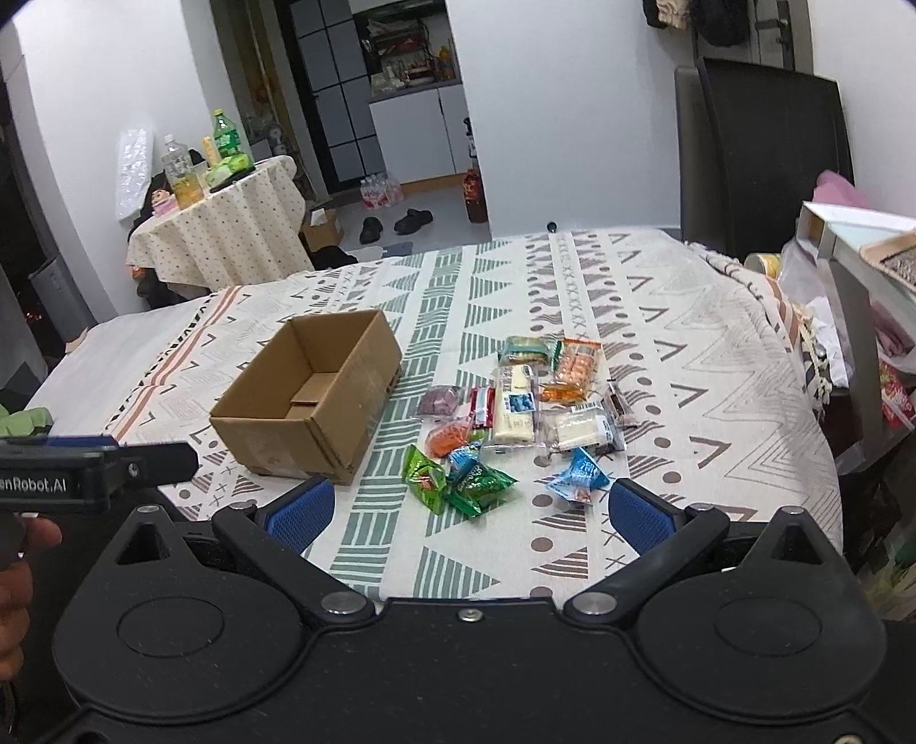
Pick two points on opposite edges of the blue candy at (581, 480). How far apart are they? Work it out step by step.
Actual size ~ 4.3 cm
Opposite edges: (566, 500), (596, 462)
Size in the image = sqrt((596 - 566)**2 + (500 - 462)**2) = 48 px
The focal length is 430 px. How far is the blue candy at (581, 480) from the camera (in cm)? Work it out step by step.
Distance from the camera = focal length * actual size / size in the image = 430 * 4.3 / 48 = 38.5 cm
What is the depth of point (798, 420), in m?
0.342
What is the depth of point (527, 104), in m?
1.384
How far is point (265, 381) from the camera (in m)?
0.505
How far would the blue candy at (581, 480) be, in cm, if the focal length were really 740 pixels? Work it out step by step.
Distance from the camera = focal length * actual size / size in the image = 740 * 4.3 / 48 = 66.3 cm
